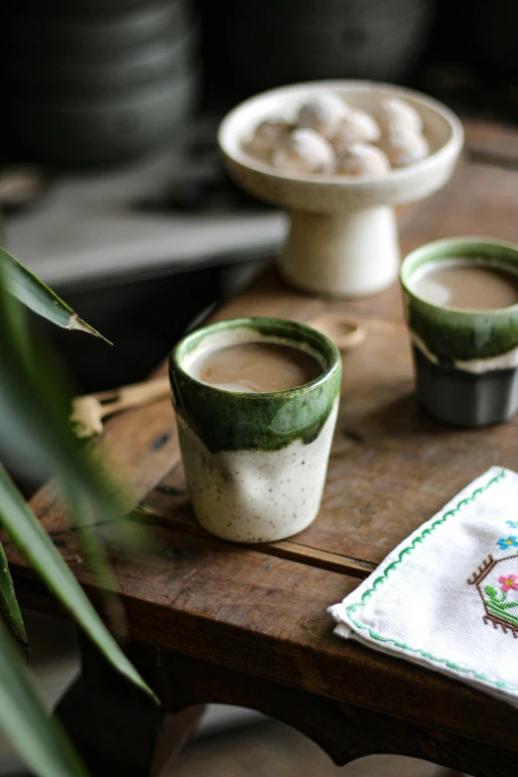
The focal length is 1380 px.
Quick question, how long is the green and white ceramic cup @ [255, 435]? Report lengths in inches. No need to be exact. Return JSON.

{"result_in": 4}

Let me know whether the green and white ceramic cup @ [255, 435] exceeds 2 in in width. Return JSON.

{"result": true}

From end to end, how long is the white ceramic bowl rim @ [340, 87]? Report lengths in inches. No need to be exact. Return JSON.

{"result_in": 6}

What depth does the camera see the green and white ceramic cup @ [255, 435] at? Report lengths in inches. No need to be exact. Return JSON.

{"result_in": 23}

Which is farther away in this picture, the wooden spoon or the white ceramic bowl rim @ [340, 87]? Return JSON.

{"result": "white ceramic bowl rim"}

